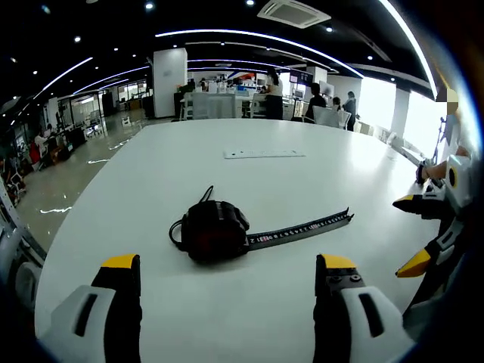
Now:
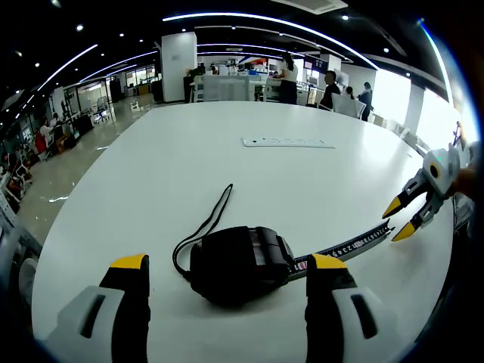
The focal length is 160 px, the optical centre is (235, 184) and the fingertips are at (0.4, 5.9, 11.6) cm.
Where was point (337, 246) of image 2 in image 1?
[294, 227]
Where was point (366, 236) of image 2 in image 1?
[323, 221]
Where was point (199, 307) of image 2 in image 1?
[189, 266]
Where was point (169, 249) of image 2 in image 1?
[166, 229]
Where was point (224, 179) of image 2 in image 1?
[206, 183]
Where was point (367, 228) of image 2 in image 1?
[326, 216]
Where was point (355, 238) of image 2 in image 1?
[311, 222]
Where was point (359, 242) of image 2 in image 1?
[316, 225]
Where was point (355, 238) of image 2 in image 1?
[312, 222]
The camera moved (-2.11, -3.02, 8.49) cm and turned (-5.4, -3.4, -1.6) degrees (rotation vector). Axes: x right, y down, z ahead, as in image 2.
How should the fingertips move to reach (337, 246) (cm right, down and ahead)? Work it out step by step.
Same point in image 1: (294, 227)
Lens distortion: too large to triangulate
Depth by eye ≈ 16.9 cm
Right of the camera ≈ 13.7 cm
Down from the camera ≈ 8.4 cm
From the fingertips = (right, down, depth) − fingertips = (13.7, 8.4, 16.9) − (0.4, 5.9, 11.6) = (13.3, 2.5, 5.3) cm
Between the fingers? no
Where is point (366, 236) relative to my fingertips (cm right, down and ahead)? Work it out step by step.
Same point in image 1: (323, 221)
Lens distortion: too large to triangulate
Depth by eye ≈ 17.3 cm
Right of the camera ≈ 20.2 cm
Down from the camera ≈ 8.0 cm
From the fingertips = (right, down, depth) − fingertips = (20.2, 8.0, 17.3) − (0.4, 5.9, 11.6) = (19.8, 2.1, 5.7) cm
Between the fingers? no
